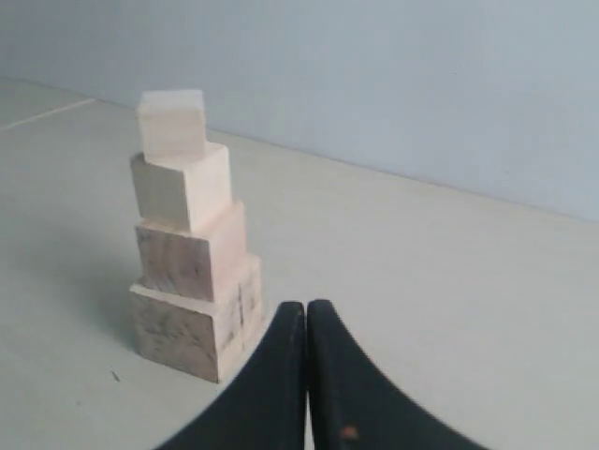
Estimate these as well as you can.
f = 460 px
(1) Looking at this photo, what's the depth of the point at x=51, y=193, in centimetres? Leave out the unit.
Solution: 65.3
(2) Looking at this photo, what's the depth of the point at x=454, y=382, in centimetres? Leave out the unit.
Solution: 38.1
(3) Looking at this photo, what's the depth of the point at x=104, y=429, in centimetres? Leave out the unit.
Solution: 34.6
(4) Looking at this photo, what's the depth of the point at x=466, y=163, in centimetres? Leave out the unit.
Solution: 64.2
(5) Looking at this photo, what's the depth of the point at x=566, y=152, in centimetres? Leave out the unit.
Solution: 57.3
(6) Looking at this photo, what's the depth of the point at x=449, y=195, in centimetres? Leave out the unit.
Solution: 65.2
